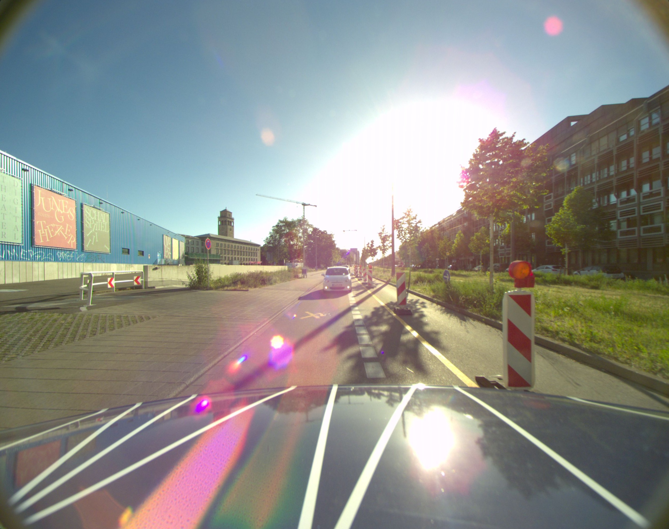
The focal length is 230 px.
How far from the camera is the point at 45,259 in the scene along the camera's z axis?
1734 centimetres

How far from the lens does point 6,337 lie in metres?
4.94

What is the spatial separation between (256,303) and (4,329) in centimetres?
614

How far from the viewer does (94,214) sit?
23.0 metres

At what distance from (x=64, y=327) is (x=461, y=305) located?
1103cm

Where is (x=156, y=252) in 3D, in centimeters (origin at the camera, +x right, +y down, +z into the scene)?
(-2941, -236, 3861)

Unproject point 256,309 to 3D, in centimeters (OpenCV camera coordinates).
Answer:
(-290, 156, 859)

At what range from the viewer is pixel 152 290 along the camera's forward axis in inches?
592

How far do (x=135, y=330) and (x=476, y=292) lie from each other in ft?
31.4

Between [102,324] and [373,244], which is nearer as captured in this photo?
[102,324]

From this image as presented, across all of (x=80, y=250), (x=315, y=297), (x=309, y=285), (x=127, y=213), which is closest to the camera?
(x=315, y=297)

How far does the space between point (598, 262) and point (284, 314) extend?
48.0 metres

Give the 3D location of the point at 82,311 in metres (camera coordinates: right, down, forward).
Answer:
(-8.11, 1.42, 7.51)

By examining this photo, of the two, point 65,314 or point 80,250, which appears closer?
point 65,314

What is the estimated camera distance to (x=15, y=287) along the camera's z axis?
554 inches

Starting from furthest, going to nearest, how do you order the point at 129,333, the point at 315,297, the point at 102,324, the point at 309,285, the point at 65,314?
the point at 309,285
the point at 315,297
the point at 65,314
the point at 102,324
the point at 129,333

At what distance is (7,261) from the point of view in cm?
1458

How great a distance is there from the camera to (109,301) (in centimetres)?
975

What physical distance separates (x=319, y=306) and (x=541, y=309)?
24.1ft

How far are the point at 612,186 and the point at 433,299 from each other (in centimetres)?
4039

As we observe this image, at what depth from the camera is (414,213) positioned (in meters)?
17.4

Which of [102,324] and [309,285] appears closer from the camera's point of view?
[102,324]

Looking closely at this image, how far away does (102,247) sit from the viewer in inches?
949
